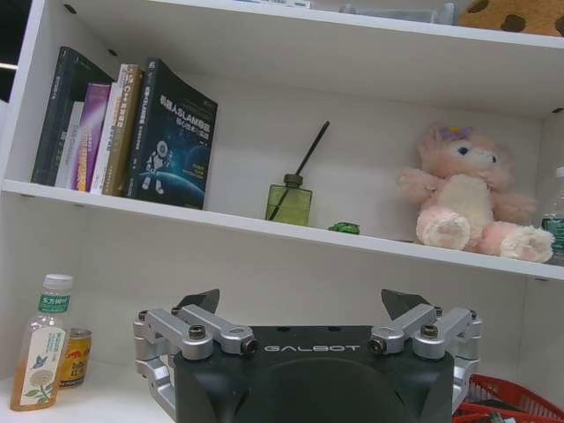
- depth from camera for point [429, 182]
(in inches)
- 25.0 inches
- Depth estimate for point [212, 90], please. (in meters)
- 0.762 meters
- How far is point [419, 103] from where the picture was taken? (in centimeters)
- 73.3 centimeters
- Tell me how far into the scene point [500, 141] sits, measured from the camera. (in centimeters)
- 72.1 centimeters
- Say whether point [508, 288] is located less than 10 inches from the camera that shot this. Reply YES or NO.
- NO
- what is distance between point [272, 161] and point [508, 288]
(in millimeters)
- 549 millimeters
